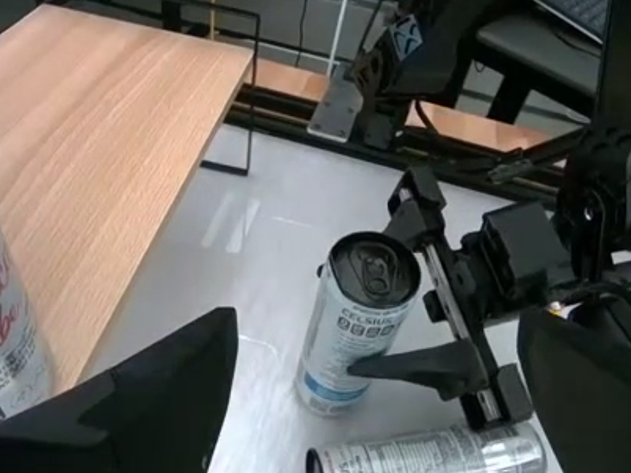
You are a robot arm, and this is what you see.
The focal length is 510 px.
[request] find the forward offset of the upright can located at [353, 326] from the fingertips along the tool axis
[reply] about 165 millimetres
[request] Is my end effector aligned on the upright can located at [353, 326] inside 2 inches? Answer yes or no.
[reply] no
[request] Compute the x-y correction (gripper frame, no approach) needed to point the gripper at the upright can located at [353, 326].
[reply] 3 millimetres to the right and 94 millimetres down
